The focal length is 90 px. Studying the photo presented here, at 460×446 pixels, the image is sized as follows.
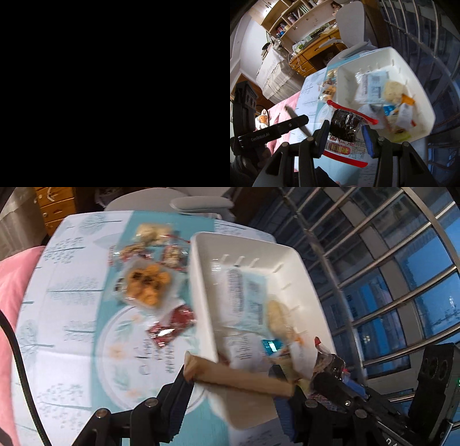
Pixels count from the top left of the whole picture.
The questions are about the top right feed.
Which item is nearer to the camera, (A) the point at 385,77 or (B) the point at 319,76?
(A) the point at 385,77

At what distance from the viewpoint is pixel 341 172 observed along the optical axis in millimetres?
228

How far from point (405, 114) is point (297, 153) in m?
0.225

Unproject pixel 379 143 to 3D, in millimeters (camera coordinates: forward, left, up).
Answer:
(71, -32, -41)

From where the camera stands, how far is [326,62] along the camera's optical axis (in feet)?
4.962

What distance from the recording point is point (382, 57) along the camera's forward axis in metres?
0.305

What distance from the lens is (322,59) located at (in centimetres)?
151.1

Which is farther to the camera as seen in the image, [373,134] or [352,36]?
[352,36]

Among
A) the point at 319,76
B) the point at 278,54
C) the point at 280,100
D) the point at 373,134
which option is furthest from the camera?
the point at 280,100

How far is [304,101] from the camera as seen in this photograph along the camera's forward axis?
0.509 metres

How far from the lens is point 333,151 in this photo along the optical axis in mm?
107

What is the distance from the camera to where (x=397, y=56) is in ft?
0.815

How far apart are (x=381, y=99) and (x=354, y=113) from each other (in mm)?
182

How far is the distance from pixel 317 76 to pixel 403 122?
551 millimetres

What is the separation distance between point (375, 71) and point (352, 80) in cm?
11.1

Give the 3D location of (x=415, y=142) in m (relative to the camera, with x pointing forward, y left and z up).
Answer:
(0.175, -0.205, -0.126)

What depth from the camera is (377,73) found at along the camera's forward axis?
339mm
